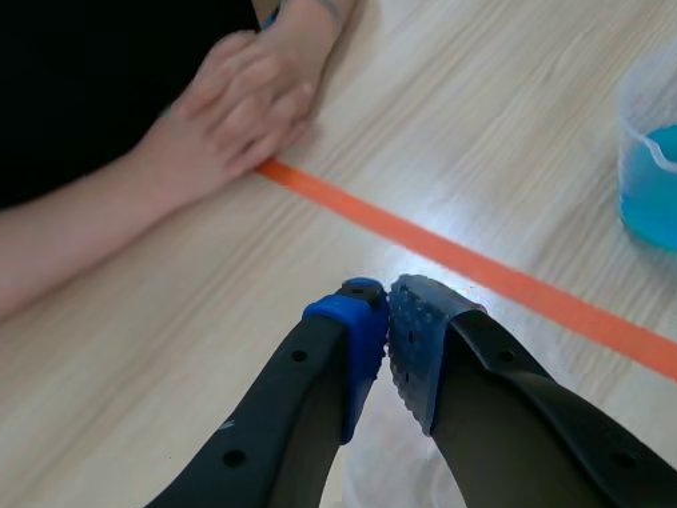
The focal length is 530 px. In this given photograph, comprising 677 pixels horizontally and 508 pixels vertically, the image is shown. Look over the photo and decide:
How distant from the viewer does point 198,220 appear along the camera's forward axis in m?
0.450

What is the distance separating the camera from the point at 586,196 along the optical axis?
13.32 inches

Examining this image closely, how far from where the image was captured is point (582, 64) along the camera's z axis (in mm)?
412

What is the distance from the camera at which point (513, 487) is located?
78mm

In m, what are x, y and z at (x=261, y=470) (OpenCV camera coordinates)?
(-0.010, 0.027, 0.064)

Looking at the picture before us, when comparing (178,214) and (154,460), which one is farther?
(178,214)

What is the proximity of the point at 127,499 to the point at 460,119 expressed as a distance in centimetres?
35.8

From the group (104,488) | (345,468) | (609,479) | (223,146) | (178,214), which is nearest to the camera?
(609,479)

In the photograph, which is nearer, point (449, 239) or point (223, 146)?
point (449, 239)

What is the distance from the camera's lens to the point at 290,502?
0.233 ft

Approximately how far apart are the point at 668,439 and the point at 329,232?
0.246 meters

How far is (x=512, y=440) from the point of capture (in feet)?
0.256

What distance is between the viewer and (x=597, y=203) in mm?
332

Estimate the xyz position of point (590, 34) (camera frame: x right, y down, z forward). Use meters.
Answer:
(0.207, -0.180, 0.431)

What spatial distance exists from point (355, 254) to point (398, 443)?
0.139m

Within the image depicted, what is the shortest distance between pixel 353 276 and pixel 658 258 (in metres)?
0.186

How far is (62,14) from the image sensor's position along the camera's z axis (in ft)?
1.557

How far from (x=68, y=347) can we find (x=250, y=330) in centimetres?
16.0

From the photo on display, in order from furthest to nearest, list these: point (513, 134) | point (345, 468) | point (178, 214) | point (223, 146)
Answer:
point (178, 214), point (223, 146), point (513, 134), point (345, 468)

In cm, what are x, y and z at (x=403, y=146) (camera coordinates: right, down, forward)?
(5.2, -8.6, 42.3)

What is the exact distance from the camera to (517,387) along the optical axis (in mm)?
78

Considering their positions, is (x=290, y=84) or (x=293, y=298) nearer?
(x=293, y=298)

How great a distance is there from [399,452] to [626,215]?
187 millimetres
